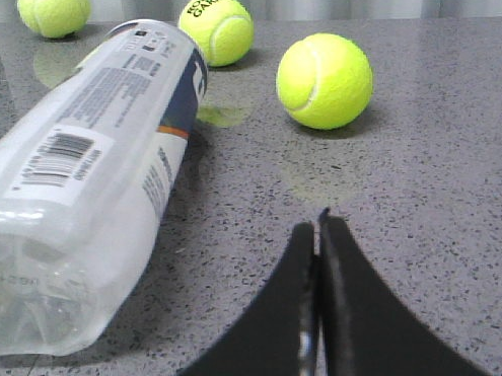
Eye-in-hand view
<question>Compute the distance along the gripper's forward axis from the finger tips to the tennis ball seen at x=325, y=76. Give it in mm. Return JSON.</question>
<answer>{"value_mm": 209}</answer>
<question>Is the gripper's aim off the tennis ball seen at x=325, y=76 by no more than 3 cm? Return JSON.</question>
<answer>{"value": true}</answer>
